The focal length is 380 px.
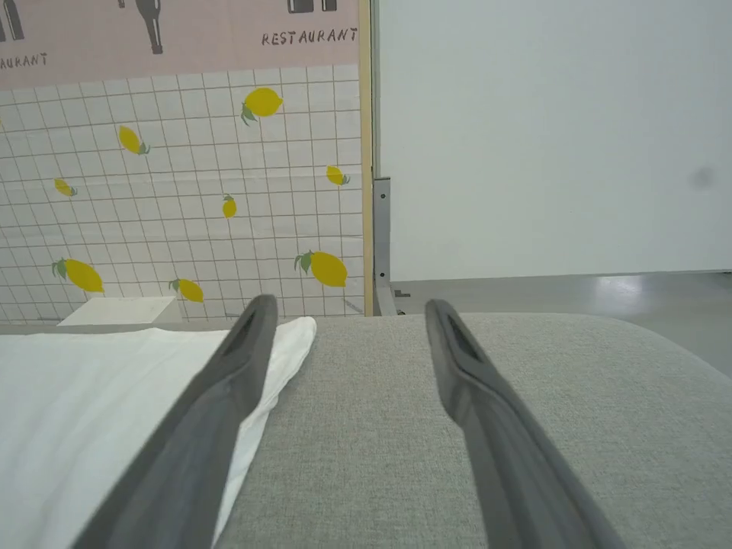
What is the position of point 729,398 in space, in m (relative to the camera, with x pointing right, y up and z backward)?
(0.238, -0.081, -0.254)

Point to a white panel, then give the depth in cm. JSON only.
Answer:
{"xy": [573, 136], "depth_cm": 94.9}

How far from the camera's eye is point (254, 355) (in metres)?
0.085

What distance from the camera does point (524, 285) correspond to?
1.198 meters

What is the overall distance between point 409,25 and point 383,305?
0.646 metres

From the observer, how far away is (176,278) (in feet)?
2.876

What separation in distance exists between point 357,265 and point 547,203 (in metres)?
0.545

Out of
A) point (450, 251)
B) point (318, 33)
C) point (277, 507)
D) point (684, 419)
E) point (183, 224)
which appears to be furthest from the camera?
point (450, 251)

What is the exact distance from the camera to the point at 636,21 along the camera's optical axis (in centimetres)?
84.4

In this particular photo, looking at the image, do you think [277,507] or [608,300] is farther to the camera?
[608,300]

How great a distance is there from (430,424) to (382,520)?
68mm

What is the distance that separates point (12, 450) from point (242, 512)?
6.18 inches

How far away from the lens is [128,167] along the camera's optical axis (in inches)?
29.93

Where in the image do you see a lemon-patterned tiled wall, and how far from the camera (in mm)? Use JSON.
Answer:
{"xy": [155, 191], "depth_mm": 786}

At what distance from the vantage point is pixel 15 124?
2.328ft

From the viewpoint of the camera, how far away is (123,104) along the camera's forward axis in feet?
2.319

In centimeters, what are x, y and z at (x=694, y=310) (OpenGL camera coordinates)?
(92.8, -10.3, -110.6)

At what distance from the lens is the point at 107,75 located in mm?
684

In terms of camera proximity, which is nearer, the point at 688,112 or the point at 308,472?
the point at 308,472
